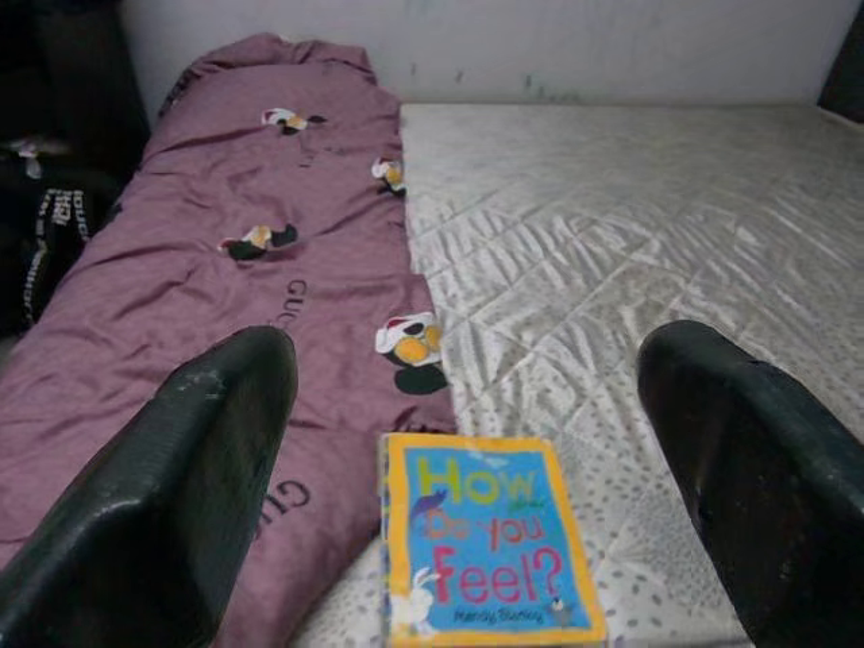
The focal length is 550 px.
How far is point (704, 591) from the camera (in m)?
0.413
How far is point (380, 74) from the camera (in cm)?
132.9
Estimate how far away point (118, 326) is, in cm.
61.0
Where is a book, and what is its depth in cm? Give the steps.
Position in the image: (483, 554)
Edges: (384, 540), (578, 538)
Size in the image = √((578 − 384)² + (540 − 538)²) = 194 px
True size ≈ 15.6 cm
Depth = focal length × true size ÷ size in the image = 550 × 15.6 ÷ 194 = 44.2 cm
